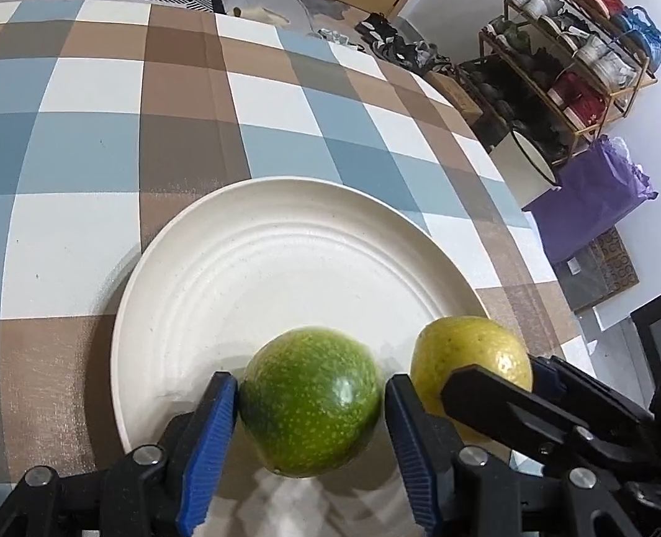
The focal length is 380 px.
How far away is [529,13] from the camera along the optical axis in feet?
3.655

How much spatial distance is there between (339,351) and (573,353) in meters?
0.312

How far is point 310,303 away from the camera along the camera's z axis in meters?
0.183

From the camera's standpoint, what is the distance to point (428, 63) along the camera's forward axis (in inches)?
64.99

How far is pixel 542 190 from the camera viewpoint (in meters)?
1.124

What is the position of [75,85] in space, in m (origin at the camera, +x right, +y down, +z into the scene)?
(-0.159, -0.118, 0.181)

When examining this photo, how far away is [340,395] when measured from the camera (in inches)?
4.05

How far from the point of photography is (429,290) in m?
0.222

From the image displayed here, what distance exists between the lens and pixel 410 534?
0.463 ft

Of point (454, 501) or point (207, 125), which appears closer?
point (454, 501)

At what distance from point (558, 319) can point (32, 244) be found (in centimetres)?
40.9

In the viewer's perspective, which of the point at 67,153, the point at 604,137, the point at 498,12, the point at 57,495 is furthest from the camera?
the point at 498,12

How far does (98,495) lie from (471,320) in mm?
138

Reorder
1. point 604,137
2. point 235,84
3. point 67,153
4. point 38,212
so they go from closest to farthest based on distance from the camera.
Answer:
point 38,212 → point 67,153 → point 235,84 → point 604,137

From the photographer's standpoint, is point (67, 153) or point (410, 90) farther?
point (410, 90)

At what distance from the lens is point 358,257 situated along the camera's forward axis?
208 millimetres

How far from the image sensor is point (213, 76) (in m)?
0.246

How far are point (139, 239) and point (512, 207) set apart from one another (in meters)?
0.372

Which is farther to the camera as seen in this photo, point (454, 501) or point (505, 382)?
point (505, 382)

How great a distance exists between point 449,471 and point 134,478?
0.067 m

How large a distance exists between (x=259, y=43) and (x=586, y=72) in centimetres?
133.7

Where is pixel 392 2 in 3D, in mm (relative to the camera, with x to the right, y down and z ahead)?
(421, -1730, 2019)

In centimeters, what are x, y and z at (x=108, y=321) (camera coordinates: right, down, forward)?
(-8.9, 2.1, 13.4)
